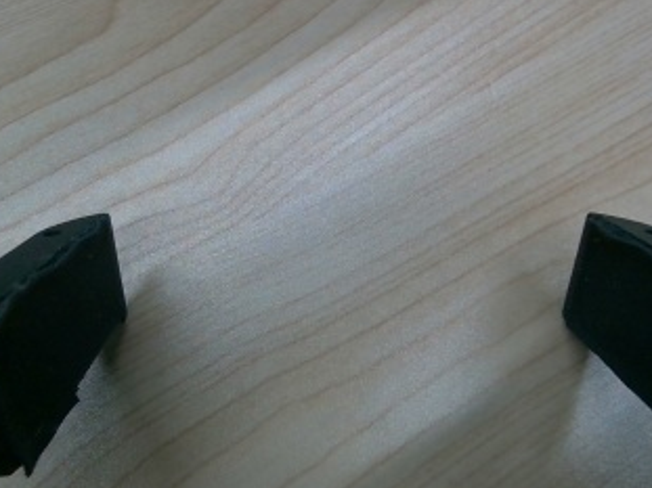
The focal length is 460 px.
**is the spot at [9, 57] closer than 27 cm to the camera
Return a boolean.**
true

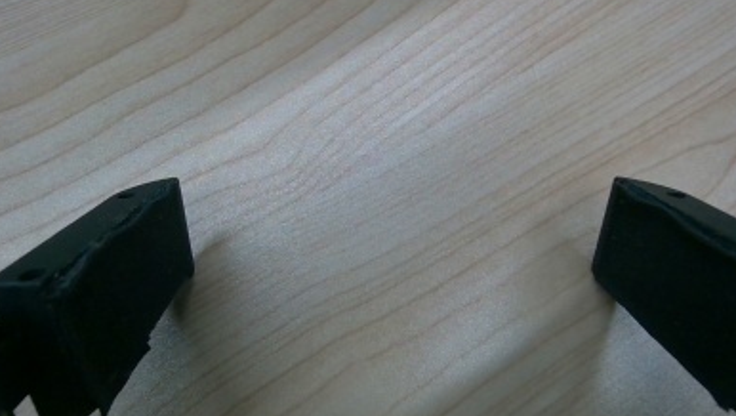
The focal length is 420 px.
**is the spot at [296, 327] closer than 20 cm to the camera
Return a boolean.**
true

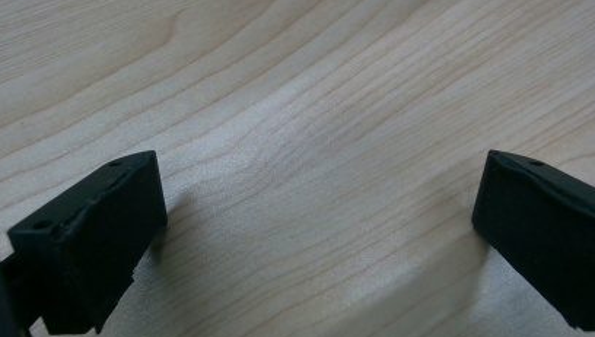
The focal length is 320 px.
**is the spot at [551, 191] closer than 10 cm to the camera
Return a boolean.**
true

